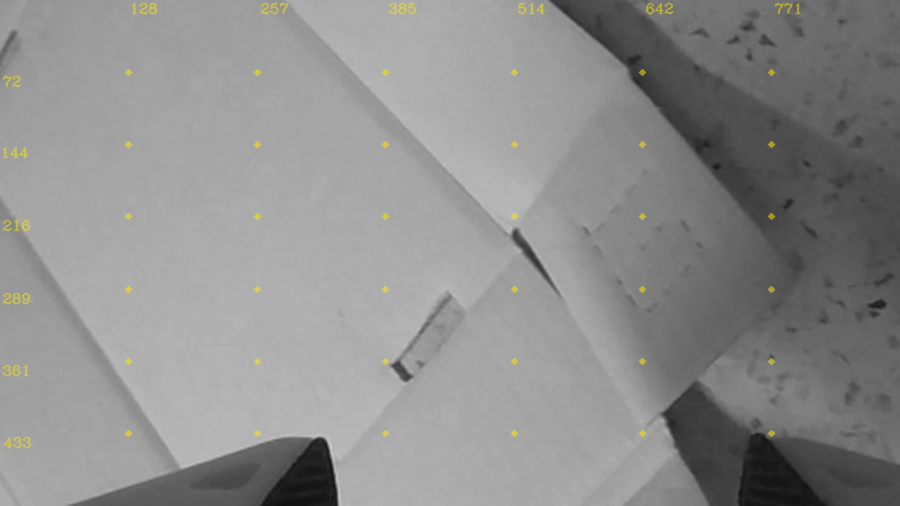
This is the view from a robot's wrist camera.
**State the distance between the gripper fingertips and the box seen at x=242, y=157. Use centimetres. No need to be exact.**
12

